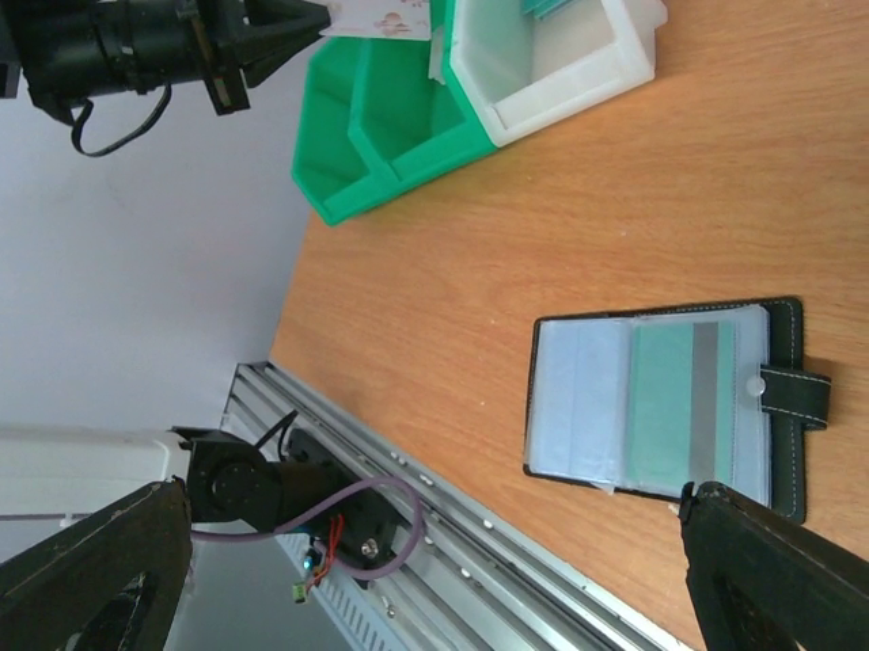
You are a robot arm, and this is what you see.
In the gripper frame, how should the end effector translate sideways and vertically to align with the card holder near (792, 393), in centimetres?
15.6 centimetres right, 5.7 centimetres down

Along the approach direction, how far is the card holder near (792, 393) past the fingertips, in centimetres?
approx. 12.4 centimetres

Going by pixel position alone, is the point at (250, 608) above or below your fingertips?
below

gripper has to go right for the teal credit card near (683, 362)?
yep

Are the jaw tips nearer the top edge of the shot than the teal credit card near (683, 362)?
nope

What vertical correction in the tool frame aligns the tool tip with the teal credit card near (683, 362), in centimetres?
6.8 centimetres down

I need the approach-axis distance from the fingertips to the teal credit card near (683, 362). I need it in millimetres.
approx. 170 millimetres

